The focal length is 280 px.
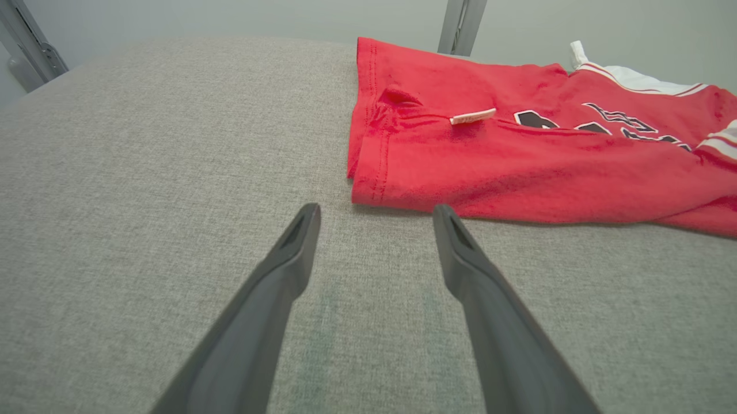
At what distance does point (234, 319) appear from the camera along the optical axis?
0.06 metres

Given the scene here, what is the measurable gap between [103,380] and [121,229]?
0.08m

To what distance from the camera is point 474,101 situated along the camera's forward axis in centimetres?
23.7

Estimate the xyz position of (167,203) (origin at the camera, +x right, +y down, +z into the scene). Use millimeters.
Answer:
(-120, 5, 162)

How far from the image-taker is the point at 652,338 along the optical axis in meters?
0.13

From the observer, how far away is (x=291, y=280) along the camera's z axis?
0.08 m

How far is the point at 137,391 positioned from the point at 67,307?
58 millimetres

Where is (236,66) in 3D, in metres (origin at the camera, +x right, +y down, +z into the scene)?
(-0.139, -0.135, 0.287)

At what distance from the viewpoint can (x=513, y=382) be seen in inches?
2.04

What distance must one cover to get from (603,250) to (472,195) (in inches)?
3.30

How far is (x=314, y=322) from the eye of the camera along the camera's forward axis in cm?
12.8

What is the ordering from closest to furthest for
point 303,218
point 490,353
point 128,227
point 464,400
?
point 490,353
point 303,218
point 464,400
point 128,227

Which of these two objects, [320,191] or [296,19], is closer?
[320,191]

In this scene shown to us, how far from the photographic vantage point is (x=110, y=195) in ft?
0.54

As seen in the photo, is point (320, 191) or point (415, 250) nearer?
point (415, 250)

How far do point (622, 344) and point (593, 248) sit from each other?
53 mm

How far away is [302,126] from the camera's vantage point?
0.22 meters

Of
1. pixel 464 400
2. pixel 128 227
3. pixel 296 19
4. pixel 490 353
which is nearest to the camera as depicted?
pixel 490 353

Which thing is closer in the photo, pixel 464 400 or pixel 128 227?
pixel 464 400

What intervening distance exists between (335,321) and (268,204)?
0.08 metres

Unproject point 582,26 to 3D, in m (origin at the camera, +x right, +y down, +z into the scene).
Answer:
(0.461, -0.366, 0.585)

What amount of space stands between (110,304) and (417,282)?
0.15 metres

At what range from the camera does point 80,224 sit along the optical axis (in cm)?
15.0
